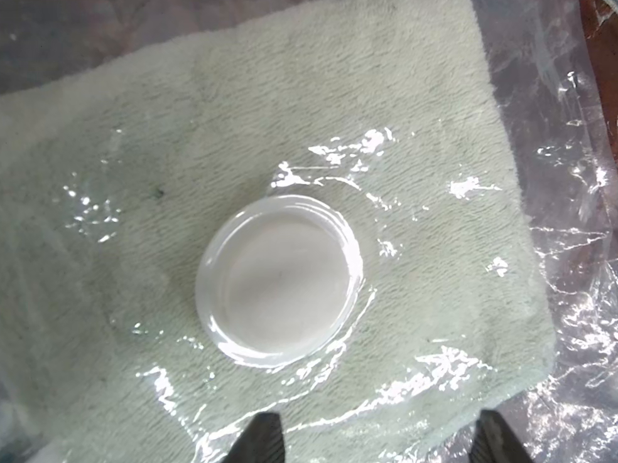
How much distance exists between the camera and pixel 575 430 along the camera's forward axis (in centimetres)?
23.7

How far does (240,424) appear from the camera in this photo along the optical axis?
170 millimetres

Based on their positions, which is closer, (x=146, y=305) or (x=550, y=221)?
(x=146, y=305)

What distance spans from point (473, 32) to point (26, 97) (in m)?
0.17

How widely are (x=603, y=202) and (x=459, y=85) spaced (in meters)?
0.14

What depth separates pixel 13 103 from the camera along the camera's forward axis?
144 mm

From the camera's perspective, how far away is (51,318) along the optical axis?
0.15m

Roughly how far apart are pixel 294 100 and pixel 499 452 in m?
0.13

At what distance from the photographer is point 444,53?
17.2cm

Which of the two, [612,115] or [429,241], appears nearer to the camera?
[429,241]

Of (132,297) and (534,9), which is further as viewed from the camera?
(534,9)

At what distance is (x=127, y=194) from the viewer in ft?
0.51

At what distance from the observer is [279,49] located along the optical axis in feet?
0.54

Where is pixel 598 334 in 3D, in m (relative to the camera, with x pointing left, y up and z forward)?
(-0.177, -0.059, 0.239)

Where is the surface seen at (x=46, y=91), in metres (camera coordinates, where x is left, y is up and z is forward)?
(0.082, 0.043, 0.146)

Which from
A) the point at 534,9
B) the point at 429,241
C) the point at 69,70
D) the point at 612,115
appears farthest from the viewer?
the point at 612,115

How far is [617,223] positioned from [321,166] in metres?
0.21

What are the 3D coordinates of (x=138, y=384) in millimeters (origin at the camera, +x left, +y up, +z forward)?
(57, -48, 161)

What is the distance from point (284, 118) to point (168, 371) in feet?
0.31

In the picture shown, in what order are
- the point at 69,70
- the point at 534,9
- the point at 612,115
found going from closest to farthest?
the point at 69,70, the point at 534,9, the point at 612,115

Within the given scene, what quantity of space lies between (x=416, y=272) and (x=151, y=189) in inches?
4.06

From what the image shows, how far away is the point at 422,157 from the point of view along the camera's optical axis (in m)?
0.17

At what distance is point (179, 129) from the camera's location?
6.19 inches
